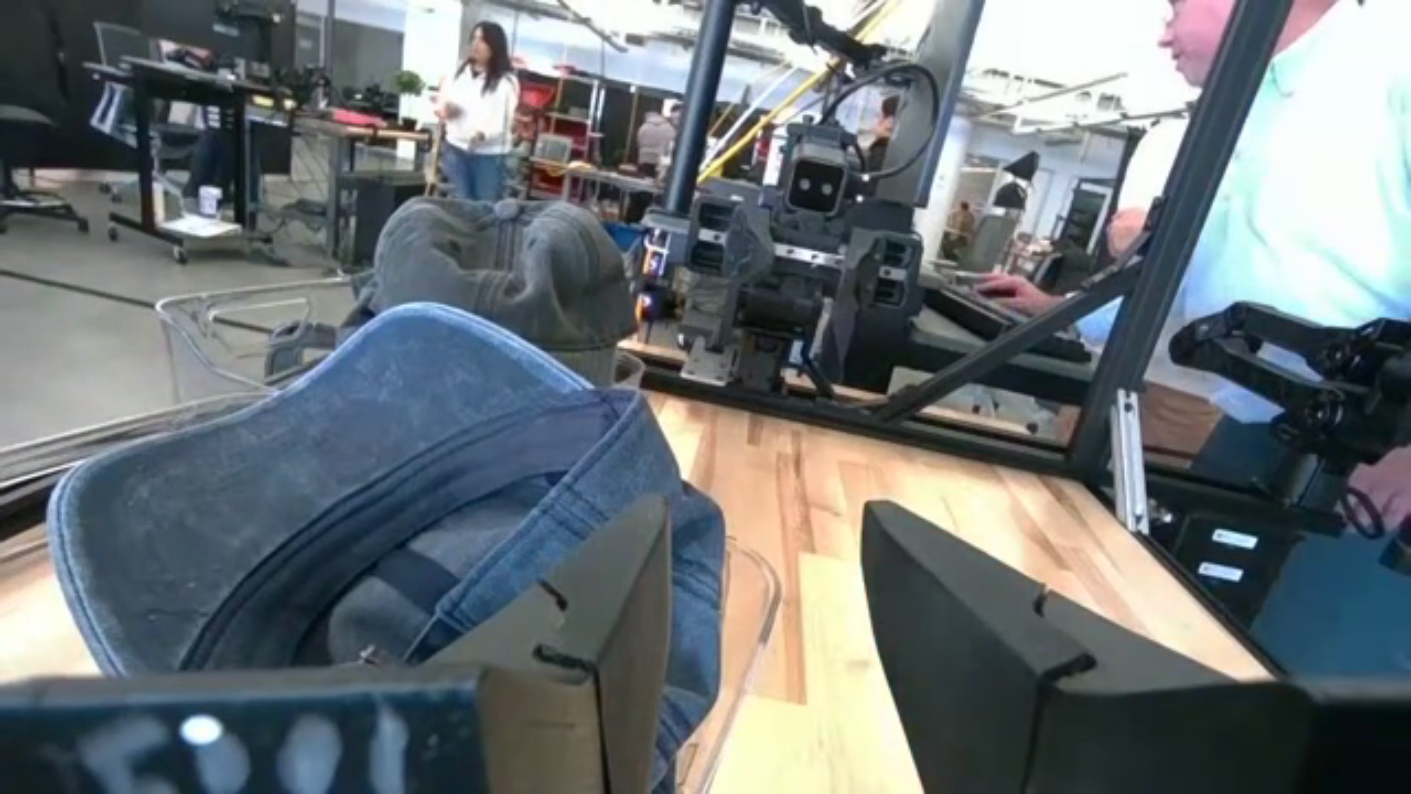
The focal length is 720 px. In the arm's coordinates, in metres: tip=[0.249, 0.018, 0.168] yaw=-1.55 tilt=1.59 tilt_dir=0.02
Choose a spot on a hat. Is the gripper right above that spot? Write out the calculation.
Hat: at (512, 261)
Where the gripper would land: below the image
Error right in the image ~ -0.140 m
Error up in the image ~ 0.388 m
Image right, in the arm's axes = (cos(yaw), sin(yaw)) = (cos(-1.55), sin(-1.55)) = (0.021, -1.000)
Image up, in the arm's axes = (-sin(yaw), cos(yaw)) = (1.000, 0.021)
Move = error right * image right + error up * image up = -0.140 * (0.021, -1.000) + 0.388 * (1.000, 0.021) = (0.385, 0.148) m
Target = tip + move = (0.249, 0.018) + (0.385, 0.148) = (0.634, 0.166) m
Distance to move = sqrt(0.385**2 + 0.148**2) = 0.412 m
Lined up (within 0.02 m)? 0.412 >= 0.02, so no
